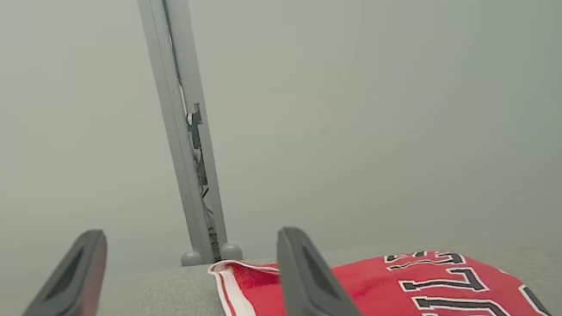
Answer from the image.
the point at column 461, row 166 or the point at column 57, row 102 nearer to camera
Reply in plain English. The point at column 57, row 102 is closer.
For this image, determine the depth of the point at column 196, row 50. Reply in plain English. The point at column 196, row 50 sits about 67.3 cm away.
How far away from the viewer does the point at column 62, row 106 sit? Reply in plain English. It's roughly 66.2 cm from the lens.
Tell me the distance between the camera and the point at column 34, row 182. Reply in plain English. Its depth is about 69.6 cm.
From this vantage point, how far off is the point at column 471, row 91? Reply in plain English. Somewhere near 74.3 cm.
